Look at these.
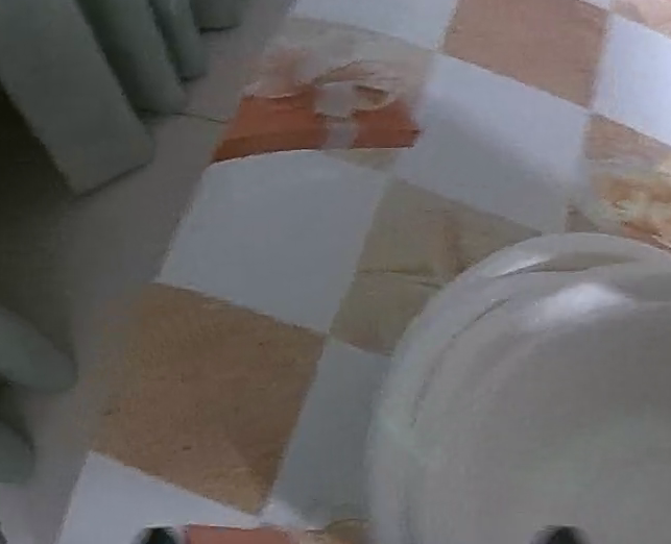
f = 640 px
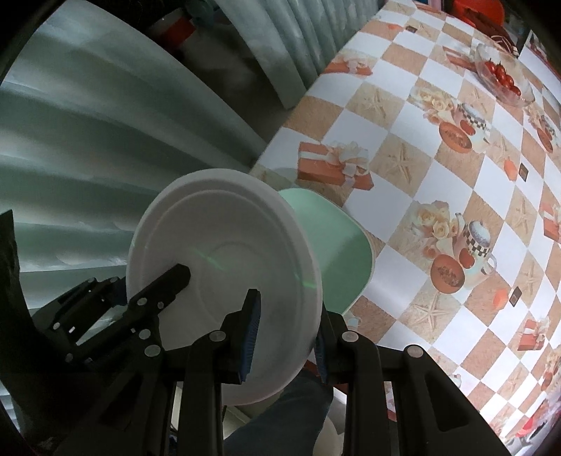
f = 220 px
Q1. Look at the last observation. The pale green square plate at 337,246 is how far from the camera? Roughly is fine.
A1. about 23 cm

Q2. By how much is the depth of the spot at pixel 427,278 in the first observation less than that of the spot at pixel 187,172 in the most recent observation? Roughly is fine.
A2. 36 cm

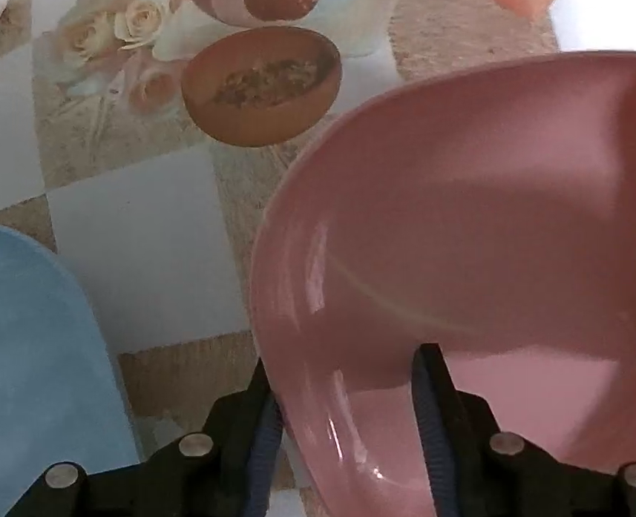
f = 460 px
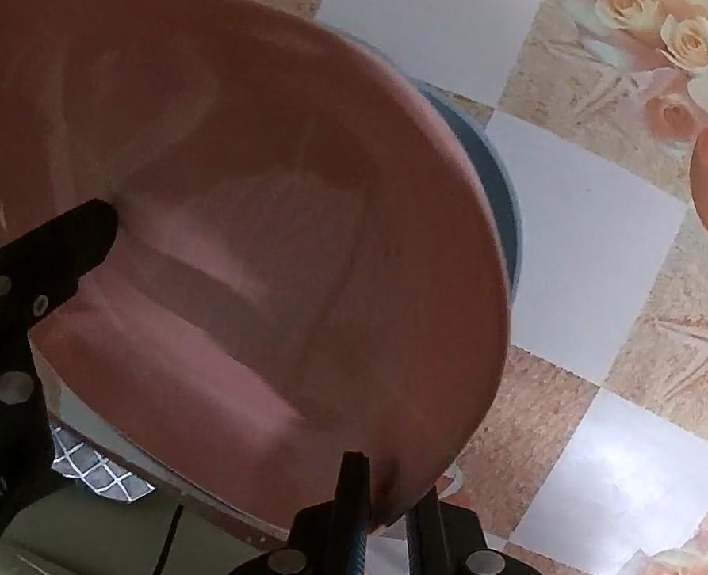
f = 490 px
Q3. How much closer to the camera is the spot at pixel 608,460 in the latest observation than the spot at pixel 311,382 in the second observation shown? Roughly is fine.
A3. 21 cm

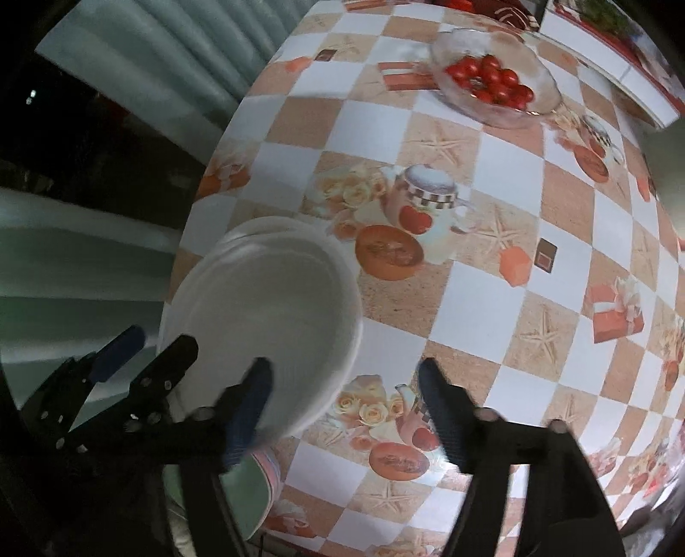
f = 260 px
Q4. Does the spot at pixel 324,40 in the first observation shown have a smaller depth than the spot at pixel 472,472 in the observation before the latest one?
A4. no

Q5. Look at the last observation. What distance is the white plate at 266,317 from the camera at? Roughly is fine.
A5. about 19 cm

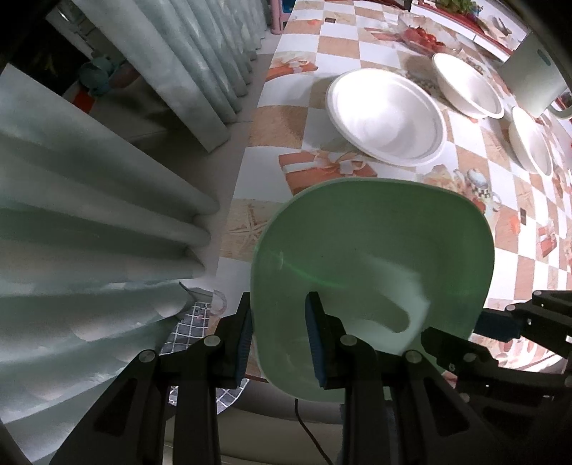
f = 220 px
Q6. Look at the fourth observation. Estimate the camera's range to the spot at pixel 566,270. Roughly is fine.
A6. about 19 cm

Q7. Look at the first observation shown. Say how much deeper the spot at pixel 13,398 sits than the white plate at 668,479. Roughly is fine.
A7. about 63 cm

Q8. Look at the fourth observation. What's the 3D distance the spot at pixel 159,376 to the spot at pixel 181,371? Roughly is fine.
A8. about 1 cm

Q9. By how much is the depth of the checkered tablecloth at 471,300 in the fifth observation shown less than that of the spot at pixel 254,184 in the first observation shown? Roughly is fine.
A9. 4 cm

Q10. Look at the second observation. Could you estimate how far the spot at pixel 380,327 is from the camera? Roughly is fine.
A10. about 22 cm

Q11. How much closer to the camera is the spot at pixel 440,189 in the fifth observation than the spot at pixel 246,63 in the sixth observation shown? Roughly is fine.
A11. 66 cm

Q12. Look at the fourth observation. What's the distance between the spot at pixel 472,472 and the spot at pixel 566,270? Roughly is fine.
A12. about 10 cm

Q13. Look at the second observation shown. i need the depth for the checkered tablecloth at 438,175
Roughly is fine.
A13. about 20 cm

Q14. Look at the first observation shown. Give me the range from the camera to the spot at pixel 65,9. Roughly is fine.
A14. about 57 cm

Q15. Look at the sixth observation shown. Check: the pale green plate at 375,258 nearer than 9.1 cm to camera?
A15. no

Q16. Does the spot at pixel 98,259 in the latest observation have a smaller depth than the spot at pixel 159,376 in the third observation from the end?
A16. no

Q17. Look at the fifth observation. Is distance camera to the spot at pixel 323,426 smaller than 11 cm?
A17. no

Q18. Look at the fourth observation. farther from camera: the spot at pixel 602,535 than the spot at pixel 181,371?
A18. yes

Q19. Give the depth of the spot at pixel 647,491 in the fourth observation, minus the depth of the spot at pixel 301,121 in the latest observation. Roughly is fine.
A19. -4 cm

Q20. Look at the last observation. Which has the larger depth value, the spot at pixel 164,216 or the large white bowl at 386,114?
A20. the spot at pixel 164,216

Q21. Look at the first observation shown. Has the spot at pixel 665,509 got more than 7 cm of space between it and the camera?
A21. yes

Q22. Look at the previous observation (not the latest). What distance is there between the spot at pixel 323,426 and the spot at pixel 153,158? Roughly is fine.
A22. about 158 cm

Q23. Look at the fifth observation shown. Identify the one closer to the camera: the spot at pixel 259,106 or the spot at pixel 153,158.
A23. the spot at pixel 259,106

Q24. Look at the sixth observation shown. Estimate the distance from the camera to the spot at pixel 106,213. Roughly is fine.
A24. about 38 cm

